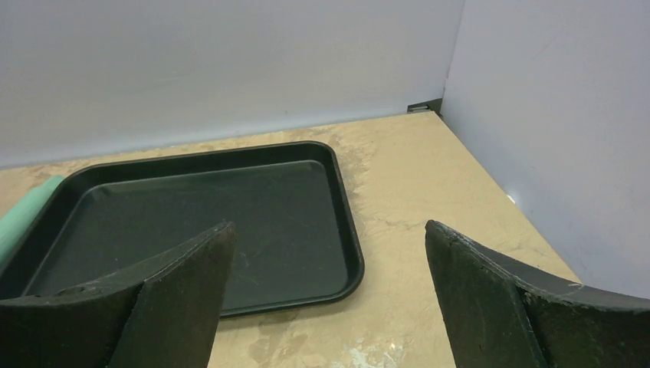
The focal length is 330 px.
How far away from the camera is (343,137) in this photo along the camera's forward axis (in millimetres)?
499

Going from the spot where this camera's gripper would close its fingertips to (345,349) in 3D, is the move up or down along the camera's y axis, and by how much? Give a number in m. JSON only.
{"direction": "down", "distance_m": 0.105}

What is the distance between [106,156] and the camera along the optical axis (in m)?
0.487

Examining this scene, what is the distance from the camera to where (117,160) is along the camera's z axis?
18.76 inches

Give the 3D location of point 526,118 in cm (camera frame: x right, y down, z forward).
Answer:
(23.1, -8.3, 39.1)

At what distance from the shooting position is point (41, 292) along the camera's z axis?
0.317 m

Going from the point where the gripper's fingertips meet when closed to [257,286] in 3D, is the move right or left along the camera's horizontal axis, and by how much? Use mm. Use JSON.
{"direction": "left", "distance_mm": 68}

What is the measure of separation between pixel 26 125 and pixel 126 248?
291 mm

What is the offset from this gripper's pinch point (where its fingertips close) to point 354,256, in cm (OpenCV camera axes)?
(2.4, 3.8, 16.6)

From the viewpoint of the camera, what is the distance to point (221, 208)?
0.395 metres

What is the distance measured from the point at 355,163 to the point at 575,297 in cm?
38.8

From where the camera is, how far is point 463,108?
523 millimetres

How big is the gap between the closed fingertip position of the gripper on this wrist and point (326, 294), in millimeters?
172

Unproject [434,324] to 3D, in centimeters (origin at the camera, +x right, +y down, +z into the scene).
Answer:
(8.9, 11.6, 28.4)

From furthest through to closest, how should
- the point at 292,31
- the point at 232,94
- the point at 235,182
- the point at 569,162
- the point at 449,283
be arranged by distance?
the point at 232,94, the point at 292,31, the point at 235,182, the point at 569,162, the point at 449,283

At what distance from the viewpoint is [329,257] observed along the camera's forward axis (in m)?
0.337

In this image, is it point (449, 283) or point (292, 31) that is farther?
point (292, 31)

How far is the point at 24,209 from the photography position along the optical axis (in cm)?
36.4

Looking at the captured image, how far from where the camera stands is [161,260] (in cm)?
9.7

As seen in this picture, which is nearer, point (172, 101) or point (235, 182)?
point (235, 182)

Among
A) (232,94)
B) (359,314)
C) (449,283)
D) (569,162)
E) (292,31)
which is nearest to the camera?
(449,283)

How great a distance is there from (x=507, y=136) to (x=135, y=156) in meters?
0.516

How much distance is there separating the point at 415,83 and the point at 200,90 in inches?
13.42

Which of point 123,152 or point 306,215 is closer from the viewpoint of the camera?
point 306,215

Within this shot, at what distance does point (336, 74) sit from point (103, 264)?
1.298 ft

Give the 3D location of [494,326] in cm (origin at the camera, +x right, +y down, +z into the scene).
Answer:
(4.3, 3.6, 8.6)

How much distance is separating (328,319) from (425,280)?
0.100 metres
